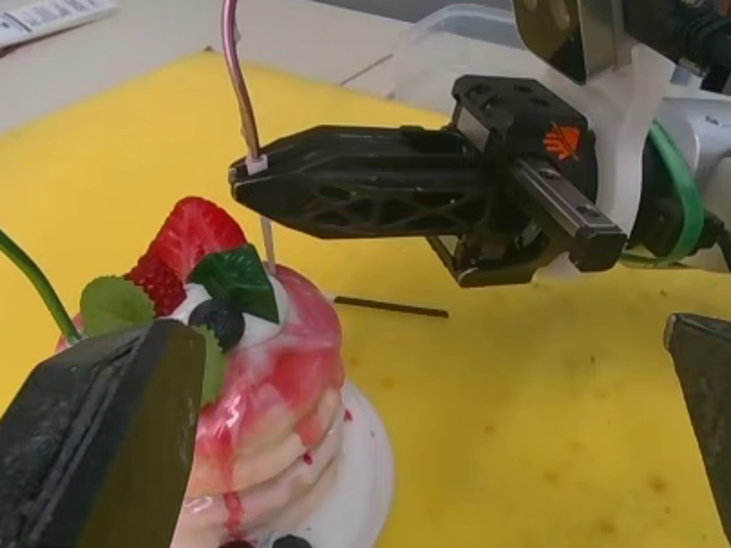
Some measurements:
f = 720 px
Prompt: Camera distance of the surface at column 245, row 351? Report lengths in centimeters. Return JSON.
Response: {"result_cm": 19.4}

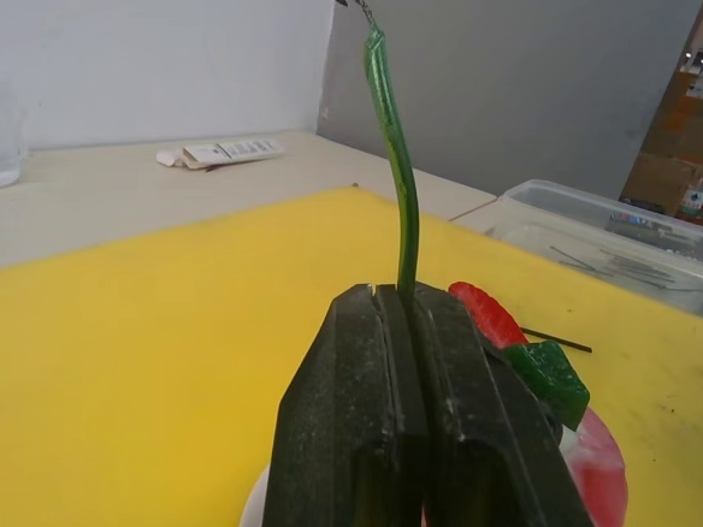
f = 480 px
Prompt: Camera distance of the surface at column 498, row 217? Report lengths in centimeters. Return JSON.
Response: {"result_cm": 46.7}

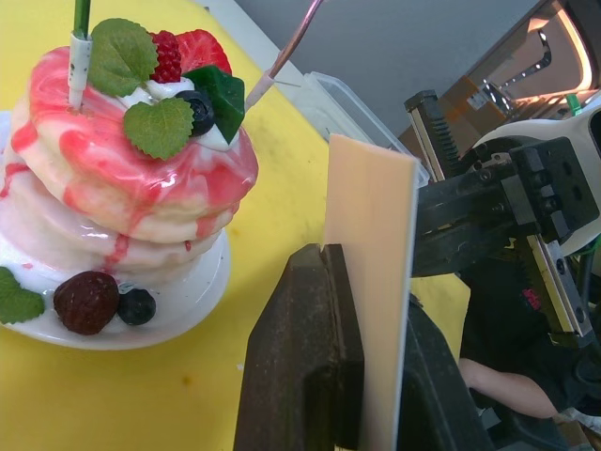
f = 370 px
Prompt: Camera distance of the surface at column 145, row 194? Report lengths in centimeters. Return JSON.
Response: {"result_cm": 10.0}

